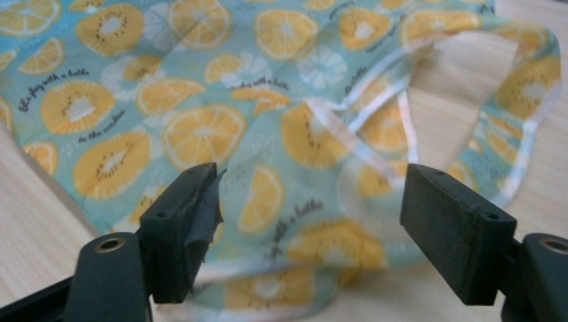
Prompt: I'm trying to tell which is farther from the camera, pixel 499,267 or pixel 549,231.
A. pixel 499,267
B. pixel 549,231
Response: B. pixel 549,231

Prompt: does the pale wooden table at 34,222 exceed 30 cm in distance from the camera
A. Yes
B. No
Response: B. No

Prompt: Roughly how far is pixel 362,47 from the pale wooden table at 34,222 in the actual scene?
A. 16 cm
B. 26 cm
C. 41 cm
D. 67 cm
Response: B. 26 cm

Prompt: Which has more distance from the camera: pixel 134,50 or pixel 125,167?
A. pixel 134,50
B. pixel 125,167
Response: A. pixel 134,50

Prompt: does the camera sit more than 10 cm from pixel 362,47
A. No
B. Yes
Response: B. Yes

